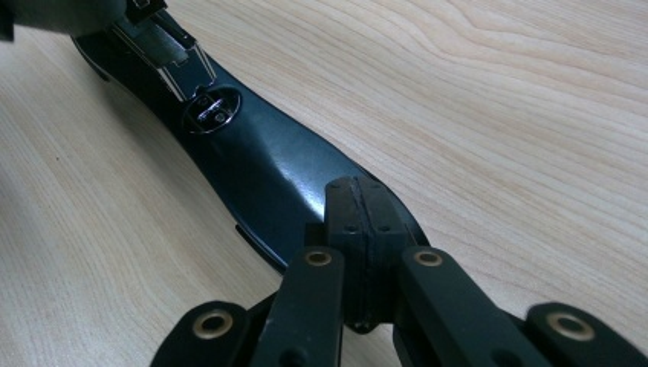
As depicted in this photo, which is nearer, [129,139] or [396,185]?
[396,185]

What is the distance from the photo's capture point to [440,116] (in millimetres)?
149

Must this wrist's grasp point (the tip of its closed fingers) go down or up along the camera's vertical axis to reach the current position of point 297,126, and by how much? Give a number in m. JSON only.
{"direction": "up", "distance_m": 0.031}

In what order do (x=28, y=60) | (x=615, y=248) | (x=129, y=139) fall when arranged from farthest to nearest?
(x=28, y=60) > (x=129, y=139) > (x=615, y=248)

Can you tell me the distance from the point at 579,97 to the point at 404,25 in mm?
91

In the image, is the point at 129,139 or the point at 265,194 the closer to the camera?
the point at 265,194

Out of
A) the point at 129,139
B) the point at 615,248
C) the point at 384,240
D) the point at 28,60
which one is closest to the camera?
the point at 384,240

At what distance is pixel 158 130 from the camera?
6.59 inches

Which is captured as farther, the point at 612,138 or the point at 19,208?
the point at 19,208

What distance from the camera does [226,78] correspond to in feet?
0.515

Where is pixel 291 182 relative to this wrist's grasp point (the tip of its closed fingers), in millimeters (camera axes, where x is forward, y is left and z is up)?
(7, 20, 7)

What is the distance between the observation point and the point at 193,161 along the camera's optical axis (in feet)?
0.501

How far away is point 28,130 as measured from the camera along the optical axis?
0.180 metres

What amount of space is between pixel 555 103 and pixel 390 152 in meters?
0.076

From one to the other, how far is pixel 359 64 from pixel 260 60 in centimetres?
5.5

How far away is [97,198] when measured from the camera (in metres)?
0.153

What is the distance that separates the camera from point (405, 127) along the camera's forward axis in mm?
149

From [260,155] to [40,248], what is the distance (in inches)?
4.20

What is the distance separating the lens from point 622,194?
0.400ft

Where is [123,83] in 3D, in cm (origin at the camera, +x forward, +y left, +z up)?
(17.0, 10.3, 5.1)

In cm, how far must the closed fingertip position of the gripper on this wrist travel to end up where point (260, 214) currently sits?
3.5

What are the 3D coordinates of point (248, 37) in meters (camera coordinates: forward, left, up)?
(0.193, 0.044, 0.085)

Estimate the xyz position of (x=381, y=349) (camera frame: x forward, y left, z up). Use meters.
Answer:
(0.109, -0.019, -0.055)

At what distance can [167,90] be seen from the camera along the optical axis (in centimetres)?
15.5

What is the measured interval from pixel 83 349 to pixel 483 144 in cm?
17.5

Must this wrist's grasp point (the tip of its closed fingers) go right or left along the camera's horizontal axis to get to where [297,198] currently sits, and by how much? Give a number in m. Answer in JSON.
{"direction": "left", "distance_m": 0.018}

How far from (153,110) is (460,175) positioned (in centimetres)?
14.5
